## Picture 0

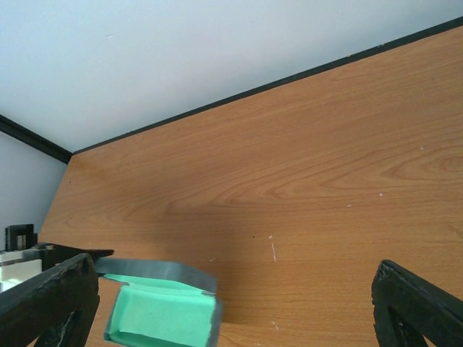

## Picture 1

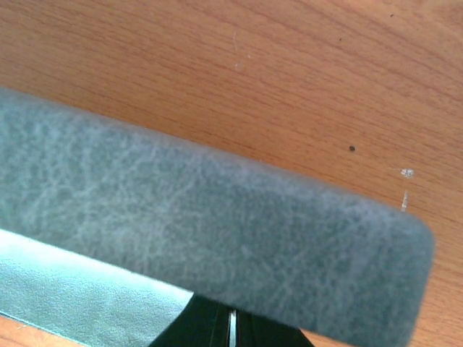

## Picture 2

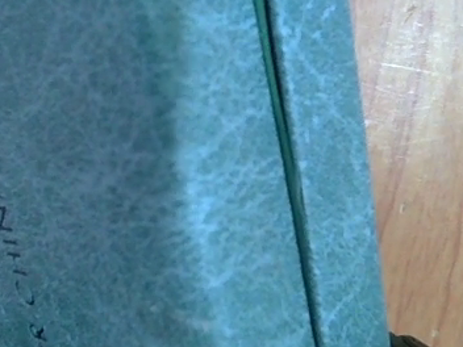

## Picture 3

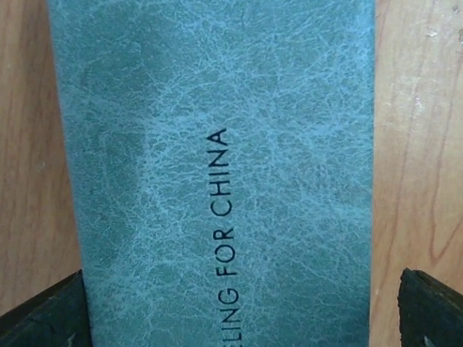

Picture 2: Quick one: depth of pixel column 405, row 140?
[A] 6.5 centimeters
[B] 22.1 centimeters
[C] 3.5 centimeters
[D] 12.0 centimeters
[D] 12.0 centimeters

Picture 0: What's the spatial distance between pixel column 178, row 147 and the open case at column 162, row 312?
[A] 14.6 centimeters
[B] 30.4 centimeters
[B] 30.4 centimeters

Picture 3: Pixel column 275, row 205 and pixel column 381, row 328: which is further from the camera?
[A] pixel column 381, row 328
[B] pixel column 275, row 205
[A] pixel column 381, row 328

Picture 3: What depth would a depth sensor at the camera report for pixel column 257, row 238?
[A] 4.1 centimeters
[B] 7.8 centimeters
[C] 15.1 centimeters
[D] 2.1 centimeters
[B] 7.8 centimeters

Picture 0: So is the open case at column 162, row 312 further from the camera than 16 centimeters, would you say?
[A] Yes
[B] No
[A] Yes

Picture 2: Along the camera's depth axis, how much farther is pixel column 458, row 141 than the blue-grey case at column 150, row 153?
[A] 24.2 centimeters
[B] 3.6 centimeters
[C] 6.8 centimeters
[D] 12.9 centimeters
[C] 6.8 centimeters

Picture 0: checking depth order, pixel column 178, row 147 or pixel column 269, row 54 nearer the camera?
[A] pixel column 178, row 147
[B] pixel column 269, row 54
[B] pixel column 269, row 54

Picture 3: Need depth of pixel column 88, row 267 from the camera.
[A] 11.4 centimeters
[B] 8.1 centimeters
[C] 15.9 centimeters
[B] 8.1 centimeters

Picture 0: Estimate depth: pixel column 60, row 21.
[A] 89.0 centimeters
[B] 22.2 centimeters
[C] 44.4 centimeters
[C] 44.4 centimeters

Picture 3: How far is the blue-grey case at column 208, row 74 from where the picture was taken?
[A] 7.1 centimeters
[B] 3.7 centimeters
[A] 7.1 centimeters

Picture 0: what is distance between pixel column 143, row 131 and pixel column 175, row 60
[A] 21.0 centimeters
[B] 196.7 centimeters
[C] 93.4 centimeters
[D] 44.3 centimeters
[A] 21.0 centimeters

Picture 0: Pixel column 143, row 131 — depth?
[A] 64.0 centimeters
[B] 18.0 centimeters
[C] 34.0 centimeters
[A] 64.0 centimeters

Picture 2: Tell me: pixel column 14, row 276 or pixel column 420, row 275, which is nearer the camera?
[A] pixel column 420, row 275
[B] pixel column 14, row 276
[B] pixel column 14, row 276

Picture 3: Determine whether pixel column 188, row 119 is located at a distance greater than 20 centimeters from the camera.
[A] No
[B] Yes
[A] No

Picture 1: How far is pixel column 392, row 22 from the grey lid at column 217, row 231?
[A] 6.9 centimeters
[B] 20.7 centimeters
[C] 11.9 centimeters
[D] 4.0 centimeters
[C] 11.9 centimeters

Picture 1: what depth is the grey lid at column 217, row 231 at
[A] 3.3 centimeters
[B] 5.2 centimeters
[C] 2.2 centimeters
[A] 3.3 centimeters

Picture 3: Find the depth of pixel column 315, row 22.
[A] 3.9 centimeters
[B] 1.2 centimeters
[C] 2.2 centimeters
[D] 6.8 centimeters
[D] 6.8 centimeters

